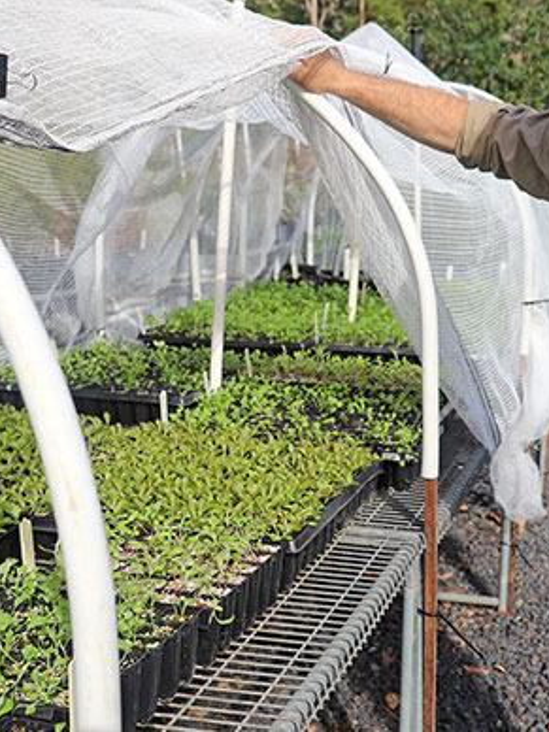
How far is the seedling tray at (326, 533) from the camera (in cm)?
218.8
